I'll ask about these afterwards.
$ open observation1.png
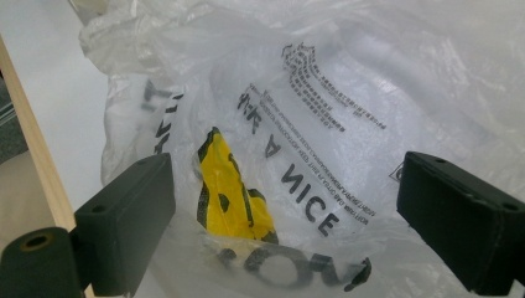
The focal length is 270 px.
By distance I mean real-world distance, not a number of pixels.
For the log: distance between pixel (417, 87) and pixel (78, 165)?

Somewhere around 0.265m.

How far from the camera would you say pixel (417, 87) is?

Pixel (417, 87) sits about 0.193m away.

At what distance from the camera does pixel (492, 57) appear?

Roughly 0.196m from the viewpoint.

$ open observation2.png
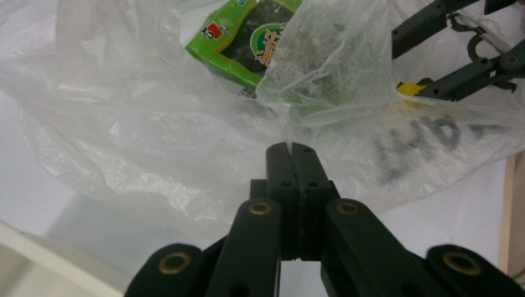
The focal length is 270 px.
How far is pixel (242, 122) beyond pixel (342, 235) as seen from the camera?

Roughly 0.134m.

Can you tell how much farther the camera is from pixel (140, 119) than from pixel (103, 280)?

0.103m.

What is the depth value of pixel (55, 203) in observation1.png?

Around 0.202m.

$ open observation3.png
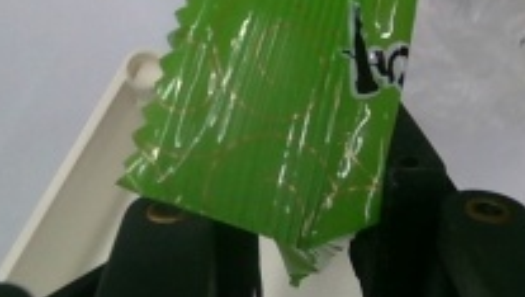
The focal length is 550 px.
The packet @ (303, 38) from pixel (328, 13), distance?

My estimate is 0.006m.

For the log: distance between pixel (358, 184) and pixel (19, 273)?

Just about 0.191m.

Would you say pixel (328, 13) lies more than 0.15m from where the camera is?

no

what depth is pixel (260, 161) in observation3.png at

Its depth is about 0.075m.

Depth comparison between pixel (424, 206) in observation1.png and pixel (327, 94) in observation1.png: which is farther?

It's pixel (327, 94) in observation1.png.

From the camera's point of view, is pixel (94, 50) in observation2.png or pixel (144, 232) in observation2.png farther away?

Pixel (94, 50) in observation2.png is the farther one.

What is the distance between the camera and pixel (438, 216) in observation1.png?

Close to 0.077m.

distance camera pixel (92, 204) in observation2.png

Somewhere near 0.172m.

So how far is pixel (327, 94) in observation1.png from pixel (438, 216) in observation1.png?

I get 0.130m.

